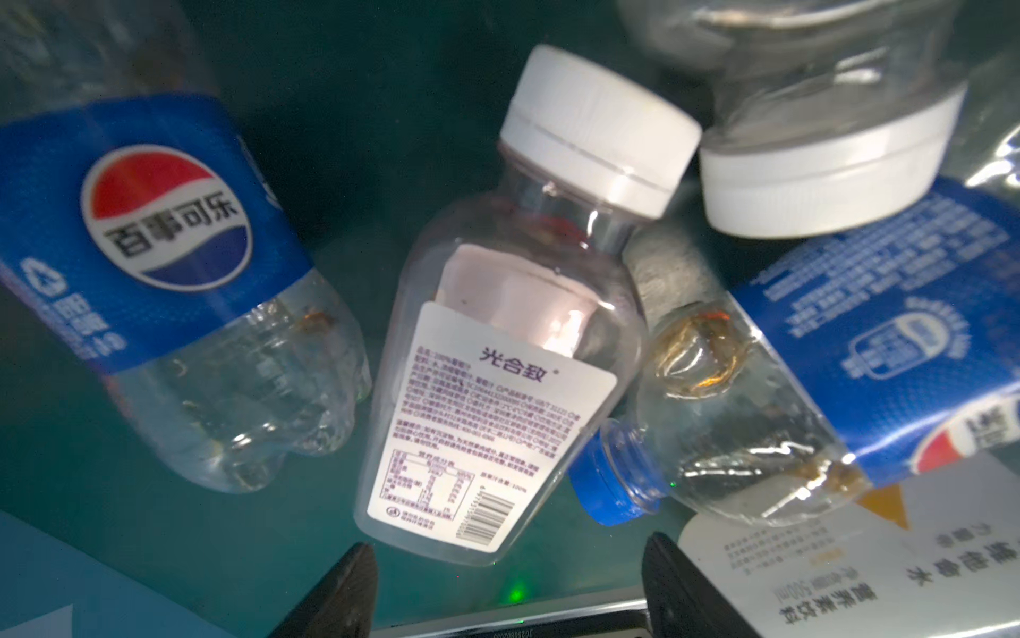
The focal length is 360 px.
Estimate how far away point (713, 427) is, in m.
0.098
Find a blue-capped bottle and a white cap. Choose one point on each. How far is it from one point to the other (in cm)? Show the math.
Blue-capped bottle: at (154, 258), depth ≈ 7.5 cm
White cap: at (586, 125), depth ≈ 7.2 cm
Gap across the image ≈ 9.3 cm
Depth gap = 7.5 - 7.2 = 0.3 cm
Total distance = sqrt(gap across the image^2 + depth gap^2) = sqrt(9.3^2 + 0.3^2) = 9.3 cm
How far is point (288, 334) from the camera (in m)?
0.096
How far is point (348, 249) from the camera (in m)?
0.124
